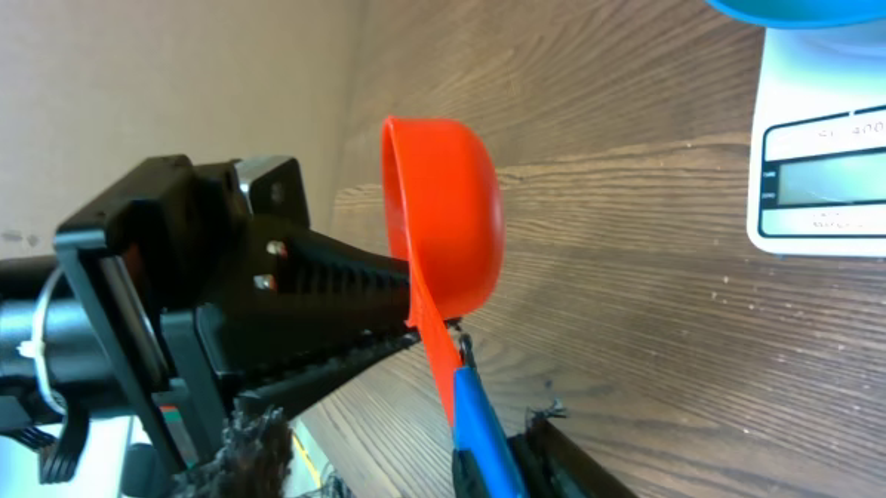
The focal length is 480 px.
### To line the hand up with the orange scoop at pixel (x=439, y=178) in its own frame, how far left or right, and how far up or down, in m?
0.008 m to the right and 0.038 m up

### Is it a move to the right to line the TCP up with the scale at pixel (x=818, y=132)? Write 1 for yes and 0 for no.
1

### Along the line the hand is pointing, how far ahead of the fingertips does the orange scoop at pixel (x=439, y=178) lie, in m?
around 0.057 m

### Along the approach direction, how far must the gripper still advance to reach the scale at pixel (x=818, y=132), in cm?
around 15.6 cm

